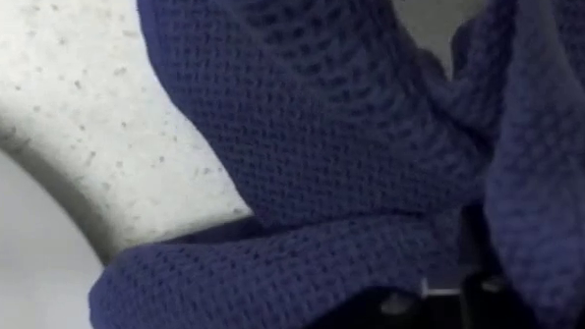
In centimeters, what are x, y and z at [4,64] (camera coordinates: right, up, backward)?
(-9.3, 3.3, -24.7)

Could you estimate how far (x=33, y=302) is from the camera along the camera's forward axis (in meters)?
0.29

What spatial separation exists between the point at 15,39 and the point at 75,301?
0.10 metres

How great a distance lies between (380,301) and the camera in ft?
0.40

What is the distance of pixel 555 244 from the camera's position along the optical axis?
121 mm

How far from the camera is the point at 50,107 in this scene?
25.6 cm

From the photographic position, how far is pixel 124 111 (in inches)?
10.21

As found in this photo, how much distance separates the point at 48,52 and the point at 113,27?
2.3 cm

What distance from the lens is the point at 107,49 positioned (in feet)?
0.81

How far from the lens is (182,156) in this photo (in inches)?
10.64

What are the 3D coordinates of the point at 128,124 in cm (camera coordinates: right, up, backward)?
(-5.7, 1.4, -26.2)

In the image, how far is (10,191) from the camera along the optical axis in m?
0.26

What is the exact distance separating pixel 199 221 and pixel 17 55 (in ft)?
0.29

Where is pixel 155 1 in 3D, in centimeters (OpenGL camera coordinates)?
(-3.9, 4.7, -21.2)

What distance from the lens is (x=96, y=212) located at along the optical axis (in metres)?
0.28
